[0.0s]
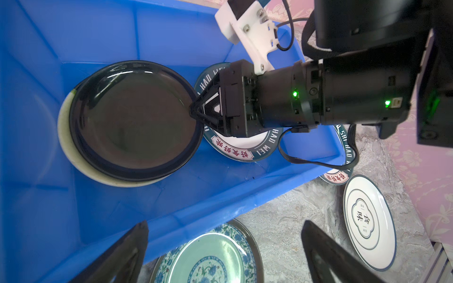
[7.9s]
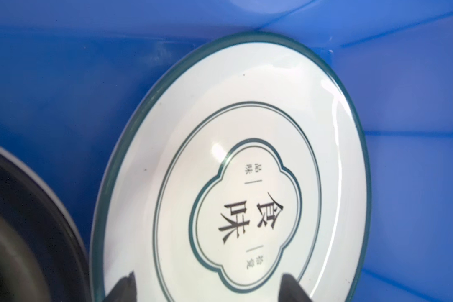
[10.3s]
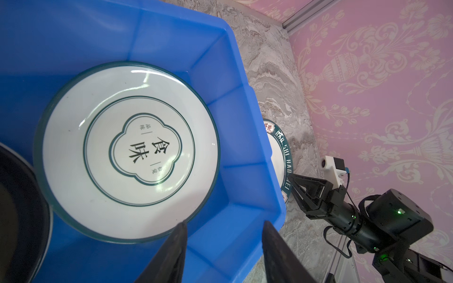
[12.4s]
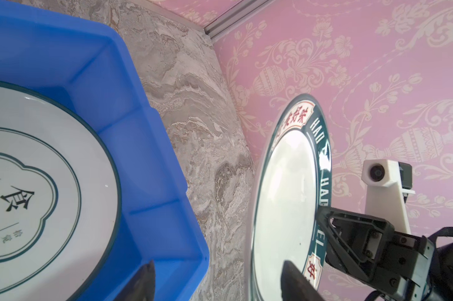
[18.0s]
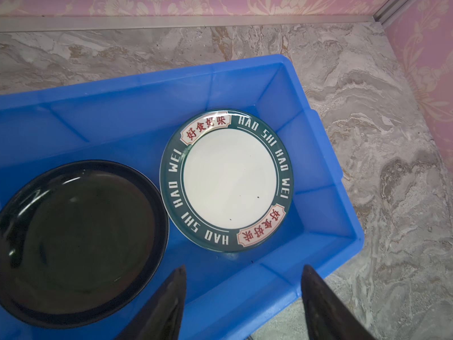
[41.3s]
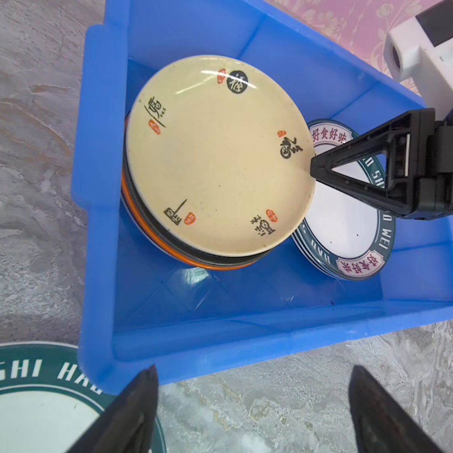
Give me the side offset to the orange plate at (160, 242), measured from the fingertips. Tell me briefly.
2.4 inches to the left, roughly.

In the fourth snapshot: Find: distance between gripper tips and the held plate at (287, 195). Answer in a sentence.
It measures 4.3 inches.

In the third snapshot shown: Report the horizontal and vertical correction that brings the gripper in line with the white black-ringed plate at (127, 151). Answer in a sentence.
Shift it 4.0 inches to the left and 0.0 inches up.

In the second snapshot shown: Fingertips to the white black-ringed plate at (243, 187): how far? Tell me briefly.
My estimate: 2.6 inches.

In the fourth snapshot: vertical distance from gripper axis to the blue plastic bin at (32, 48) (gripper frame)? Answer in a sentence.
Go 3.2 inches up.

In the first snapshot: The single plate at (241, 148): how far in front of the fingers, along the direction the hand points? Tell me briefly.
Something like 6.7 inches.

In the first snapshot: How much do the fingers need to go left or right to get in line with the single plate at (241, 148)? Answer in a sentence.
It's 1.2 inches to the right.

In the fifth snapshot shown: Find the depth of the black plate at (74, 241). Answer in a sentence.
The black plate at (74, 241) sits about 7.7 inches away.

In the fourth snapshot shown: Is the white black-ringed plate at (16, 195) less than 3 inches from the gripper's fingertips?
no

